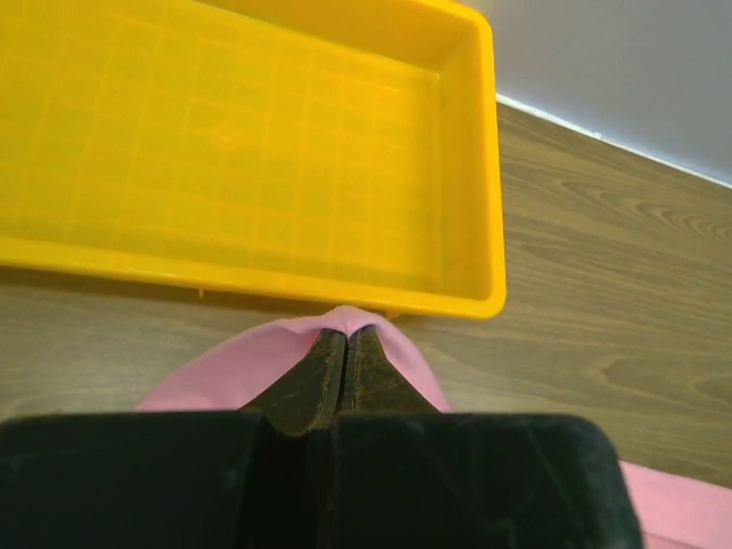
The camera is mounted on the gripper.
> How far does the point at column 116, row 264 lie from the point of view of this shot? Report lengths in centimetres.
Depth: 21.6 centimetres.
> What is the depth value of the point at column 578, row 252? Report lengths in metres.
I'd estimate 0.402 metres.
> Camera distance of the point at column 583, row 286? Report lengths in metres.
Around 0.394 metres.
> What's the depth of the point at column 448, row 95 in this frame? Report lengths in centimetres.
Estimated at 37.1 centimetres.
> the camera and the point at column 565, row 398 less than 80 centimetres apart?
Yes.
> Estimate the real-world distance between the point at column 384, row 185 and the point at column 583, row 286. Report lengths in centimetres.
Close to 20.0 centimetres.
